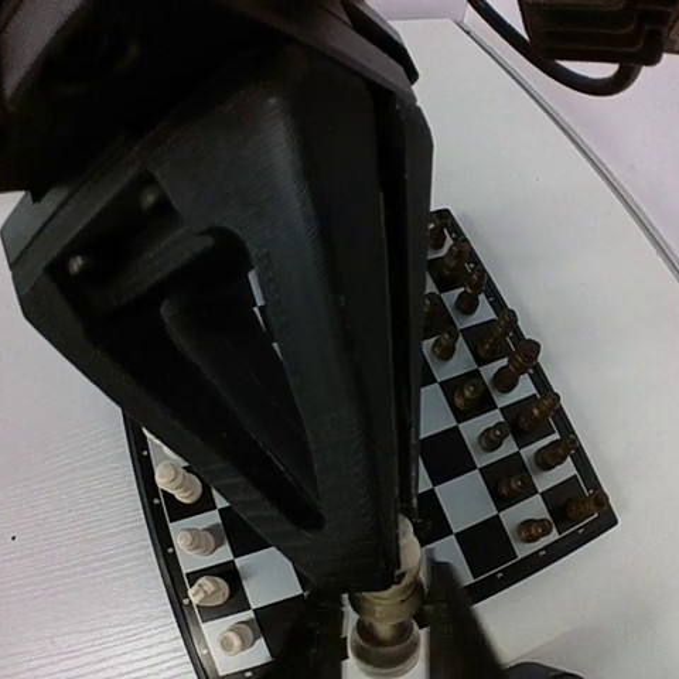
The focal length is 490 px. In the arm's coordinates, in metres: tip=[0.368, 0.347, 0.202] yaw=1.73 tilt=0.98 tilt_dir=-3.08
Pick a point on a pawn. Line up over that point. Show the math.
Pawn: pixel (171, 477)
Spot straight below the gripper: (382, 587)
Gap right in the image ≈ -0.099 m
Gap up in the image ≈ 0.058 m
Image right, in the arm's axes = (cos(yaw), sin(yaw)) = (cos(1.73), sin(1.73)) = (-0.159, 0.987)
Image up, in the arm's axes = (-sin(yaw), cos(yaw)) = (-0.987, -0.159)
Move = gap right × image right + gap up × image up = -0.099 × (-0.159, 0.987) + 0.058 × (-0.987, -0.159) = (-0.042, -0.107) m
Target = tip + move = (0.368, 0.347) + (-0.042, -0.107) = (0.326, 0.240) m
Length of the move = √((-0.042)² + (-0.107)²) = 0.115 m
Lined up before the move (within 0.02 m)? 0.115 ≥ 0.02, so no
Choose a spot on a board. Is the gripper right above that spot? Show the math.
Board: pixel (467, 529)
Spot straight below the gripper: (382, 587)
Gap right in the image ≈ 0.079 m
Gap up in the image ≈ 0.035 m
Image right, in the arm's axes = (cos(yaw), sin(yaw)) = (cos(1.73), sin(1.73)) = (-0.159, 0.987)
Image up, in the arm's axes = (-sin(yaw), cos(yaw)) = (-0.987, -0.159)
Move = gap right × image right + gap up × image up = 0.079 × (-0.159, 0.987) + 0.035 × (-0.987, -0.159) = (-0.047, 0.072) m
Target = tip + move = (0.368, 0.347) + (-0.047, 0.072) = (0.321, 0.419) m
Length of the move = √((-0.047)² + 0.072²) = 0.086 m
Lined up (within 0.02 m)? 0.086 ≥ 0.02, so no
